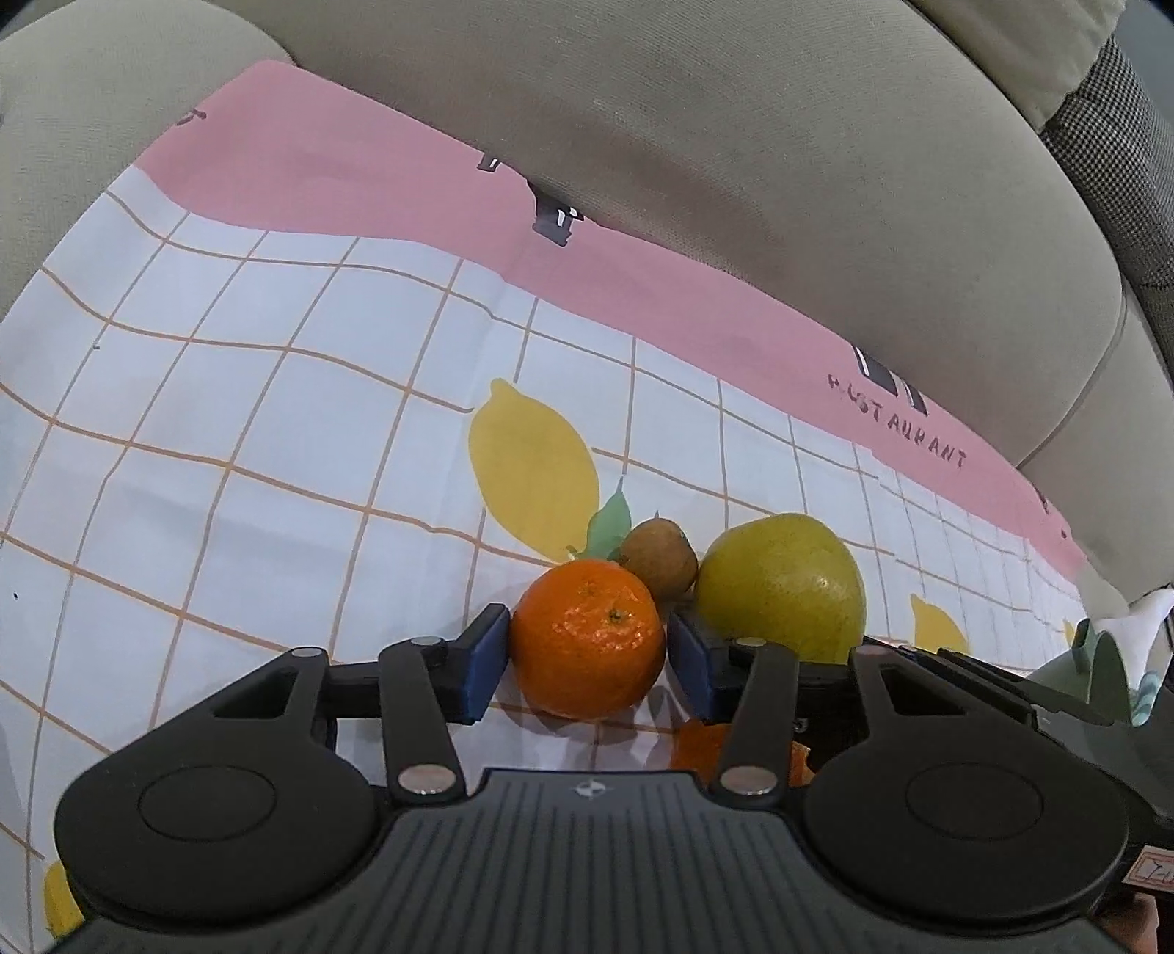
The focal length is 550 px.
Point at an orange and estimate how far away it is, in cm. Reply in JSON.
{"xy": [585, 627], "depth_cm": 12.8}
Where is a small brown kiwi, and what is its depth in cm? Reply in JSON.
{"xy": [658, 555], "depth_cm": 17.2}
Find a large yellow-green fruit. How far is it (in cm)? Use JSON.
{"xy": [780, 577], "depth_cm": 15.1}
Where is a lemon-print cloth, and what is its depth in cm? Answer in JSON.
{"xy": [312, 392], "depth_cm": 16.7}
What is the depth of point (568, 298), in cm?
23.6
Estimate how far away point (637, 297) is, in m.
0.26
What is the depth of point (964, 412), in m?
0.42
